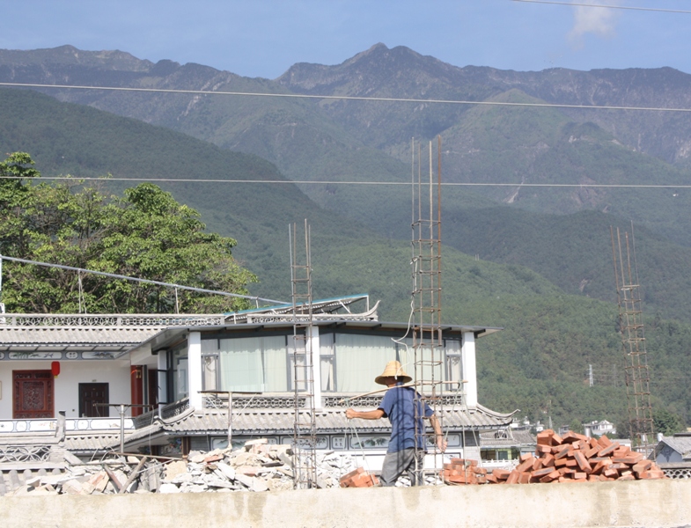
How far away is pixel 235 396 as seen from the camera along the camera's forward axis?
25438mm

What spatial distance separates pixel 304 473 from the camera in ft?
65.0

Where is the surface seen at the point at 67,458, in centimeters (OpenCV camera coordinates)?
(-613, 428, 2320)

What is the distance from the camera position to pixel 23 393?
99.8 feet

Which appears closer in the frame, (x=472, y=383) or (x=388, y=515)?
(x=388, y=515)

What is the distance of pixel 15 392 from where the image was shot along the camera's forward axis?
3031 centimetres

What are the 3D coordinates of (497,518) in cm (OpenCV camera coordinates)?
(178, 298, 1230)

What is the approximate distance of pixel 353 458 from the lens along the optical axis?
25.2 m

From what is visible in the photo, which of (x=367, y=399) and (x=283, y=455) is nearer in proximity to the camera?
(x=283, y=455)

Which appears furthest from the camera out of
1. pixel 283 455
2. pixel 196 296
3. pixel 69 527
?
pixel 196 296

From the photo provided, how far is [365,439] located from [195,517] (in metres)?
14.5

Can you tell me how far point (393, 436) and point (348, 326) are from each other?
12354 millimetres

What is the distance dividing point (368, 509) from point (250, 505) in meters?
1.35

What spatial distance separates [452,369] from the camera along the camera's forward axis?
27344mm

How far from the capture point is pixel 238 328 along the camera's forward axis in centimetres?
2575

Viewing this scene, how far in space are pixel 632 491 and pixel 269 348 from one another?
14.3m

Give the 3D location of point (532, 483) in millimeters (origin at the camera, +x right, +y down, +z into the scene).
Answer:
(2292, 2697, 12938)

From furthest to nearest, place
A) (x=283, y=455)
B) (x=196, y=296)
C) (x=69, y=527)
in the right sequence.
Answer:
(x=196, y=296)
(x=283, y=455)
(x=69, y=527)

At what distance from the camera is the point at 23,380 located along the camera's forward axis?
3042 cm

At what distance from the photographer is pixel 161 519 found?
11750mm

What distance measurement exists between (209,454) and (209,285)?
22.5m

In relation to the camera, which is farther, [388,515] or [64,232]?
[64,232]

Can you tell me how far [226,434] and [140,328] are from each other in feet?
23.8
